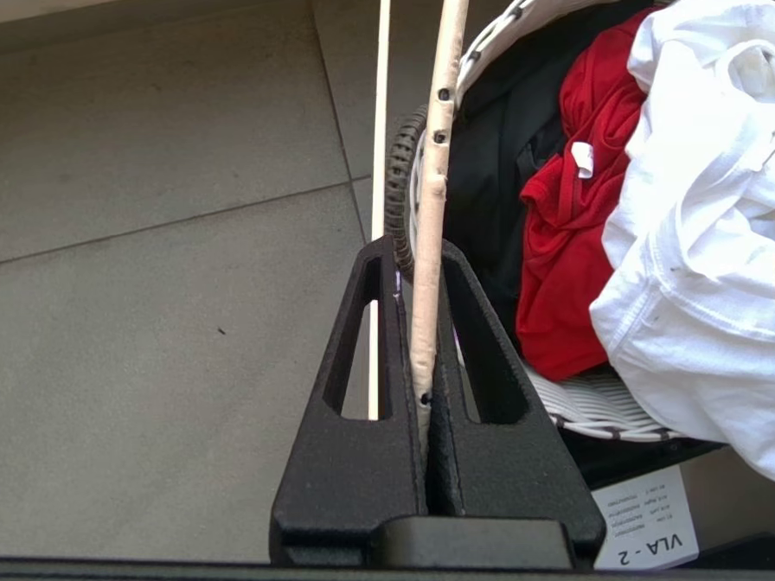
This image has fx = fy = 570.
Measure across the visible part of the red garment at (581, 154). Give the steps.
Physical size ≈ 26.5 cm
Endpoints: (548, 378), (599, 34)
Size in the image = sqrt((599 - 548)^2 + (378 - 34)^2) = 348 px
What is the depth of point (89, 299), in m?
0.691
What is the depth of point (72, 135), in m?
0.675
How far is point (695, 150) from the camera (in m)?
0.320
